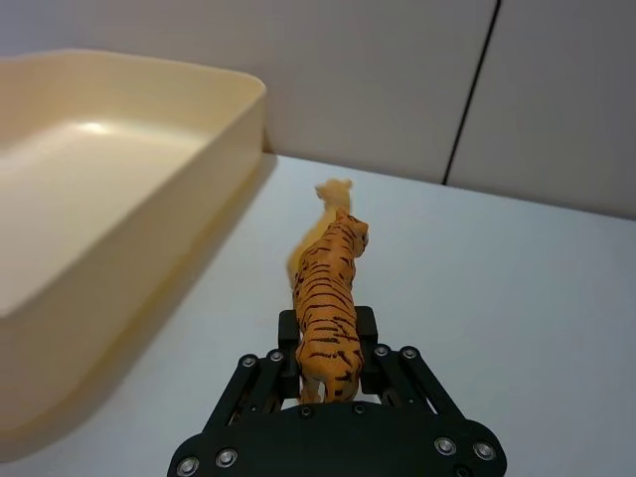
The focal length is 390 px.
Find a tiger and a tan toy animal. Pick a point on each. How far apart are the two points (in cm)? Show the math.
Tiger: at (330, 358), depth ~ 14.5 cm
Tan toy animal: at (334, 191), depth ~ 26.4 cm
Gap across the image ~ 7.7 cm
Depth gap = 26.4 - 14.5 = 11.9 cm
Straight-line distance = sqrt(gap across the image**2 + depth gap**2) = sqrt(7.7**2 + 11.9**2) = 14.2 cm
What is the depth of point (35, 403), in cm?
18.6
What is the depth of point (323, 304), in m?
0.159
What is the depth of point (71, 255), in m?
0.298
